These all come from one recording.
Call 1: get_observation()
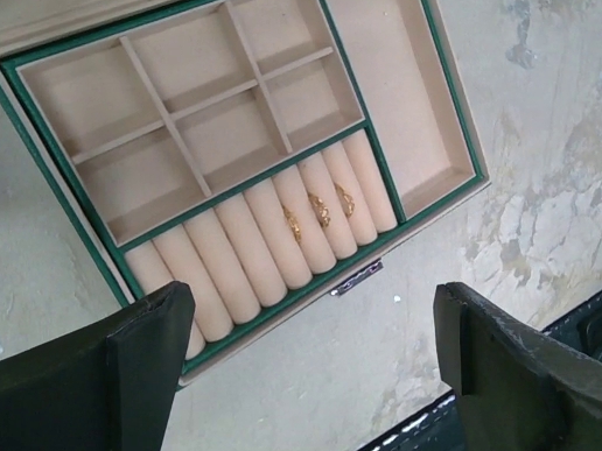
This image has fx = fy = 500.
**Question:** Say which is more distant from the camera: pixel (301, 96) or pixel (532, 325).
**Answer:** pixel (532, 325)

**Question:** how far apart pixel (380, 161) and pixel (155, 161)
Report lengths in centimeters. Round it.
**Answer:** 12

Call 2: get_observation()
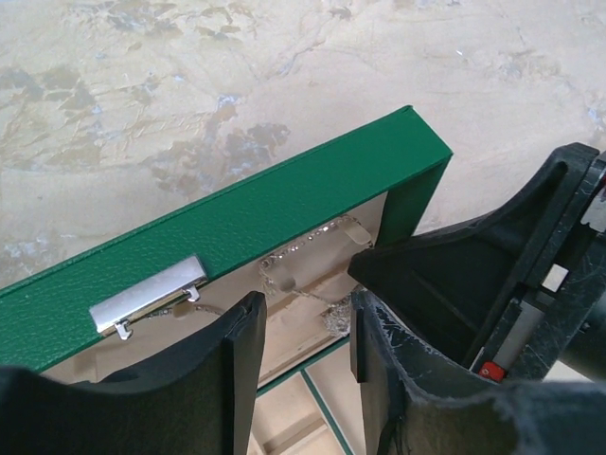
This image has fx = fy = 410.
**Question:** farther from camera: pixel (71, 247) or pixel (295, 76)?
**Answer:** pixel (295, 76)

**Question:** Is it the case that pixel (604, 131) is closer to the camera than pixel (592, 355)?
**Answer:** Nope

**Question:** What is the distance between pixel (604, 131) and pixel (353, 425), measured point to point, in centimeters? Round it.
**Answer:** 43

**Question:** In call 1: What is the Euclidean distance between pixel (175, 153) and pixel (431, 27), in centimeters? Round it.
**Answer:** 17

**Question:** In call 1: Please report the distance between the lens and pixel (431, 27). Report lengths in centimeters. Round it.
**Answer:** 29

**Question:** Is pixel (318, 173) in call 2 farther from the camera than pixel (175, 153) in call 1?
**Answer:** Nope

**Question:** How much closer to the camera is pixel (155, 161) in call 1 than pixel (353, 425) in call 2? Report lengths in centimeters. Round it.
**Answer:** 4

